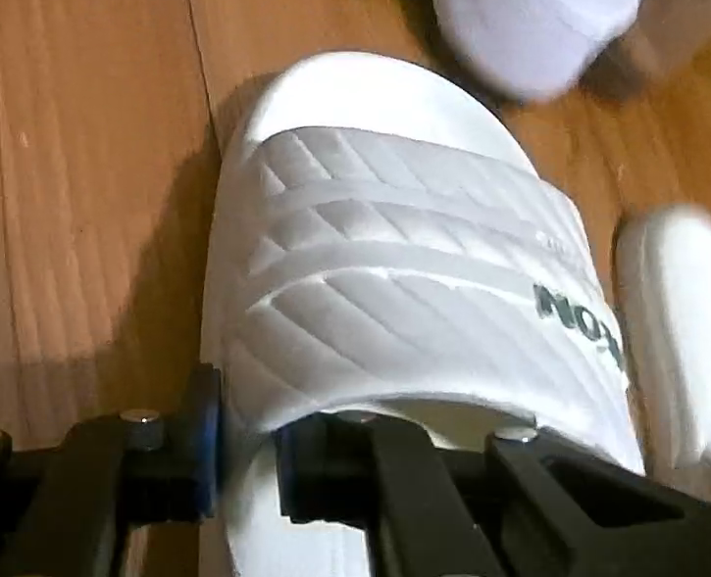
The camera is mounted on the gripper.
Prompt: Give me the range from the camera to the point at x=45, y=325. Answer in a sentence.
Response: The camera is separated from the point at x=45, y=325 by 18 cm.

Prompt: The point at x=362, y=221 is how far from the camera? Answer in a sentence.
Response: From the viewpoint of this photo, the point at x=362, y=221 is 13 cm away.

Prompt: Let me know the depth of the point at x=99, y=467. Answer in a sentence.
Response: The distance between the camera and the point at x=99, y=467 comes out to 8 cm.

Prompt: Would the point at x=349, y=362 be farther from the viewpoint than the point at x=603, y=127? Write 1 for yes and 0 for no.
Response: 0

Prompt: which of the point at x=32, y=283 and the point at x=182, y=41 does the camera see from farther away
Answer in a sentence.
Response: Between the point at x=182, y=41 and the point at x=32, y=283, the one that lies farther from the camera is the point at x=182, y=41.

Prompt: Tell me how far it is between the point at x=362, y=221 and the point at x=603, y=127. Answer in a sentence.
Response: The point at x=603, y=127 lies at a distance from the point at x=362, y=221 of about 26 cm.

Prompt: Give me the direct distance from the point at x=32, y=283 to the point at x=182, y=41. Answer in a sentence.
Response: The distance separating the point at x=32, y=283 and the point at x=182, y=41 is roughly 10 cm.

